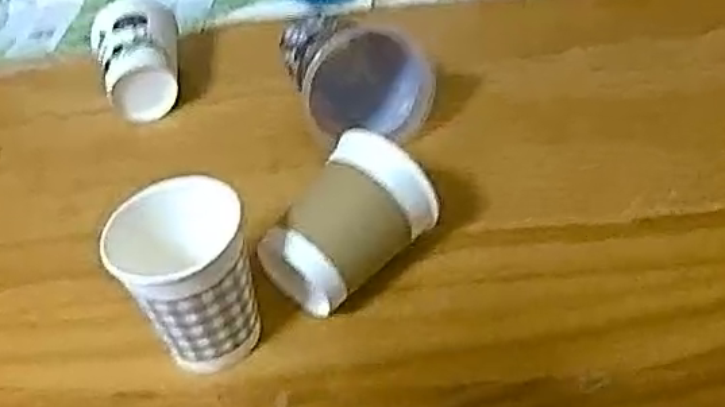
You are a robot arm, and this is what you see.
**Ranked by vertical place in the image, with rank 1 nearest the top edge, which of the brown sleeved cup at 353,233 or the patterned cup at 359,76 has the higher-numbered rank?**
the brown sleeved cup

**Does nudging the checked paper cup at 189,274 on its left side, as the camera sees it, move it closer or farther, relative to the patterned cup at 359,76?**
closer

**To get the white printed cup at 137,58 sliding away from the brown sleeved cup at 353,233, which side of it do I hit, right or left, camera view?**
right

**For someone looking through this camera's viewfinder, is the checked paper cup at 189,274 on their right or left?**
left

**If a horizontal line sweeps up the photo from its bottom edge, which would it touch first, the brown sleeved cup at 353,233 or the patterned cup at 359,76?**
the brown sleeved cup

**If the white printed cup at 137,58 is to end up where the patterned cup at 359,76 is now, must it go left or right in the camera view?**
right

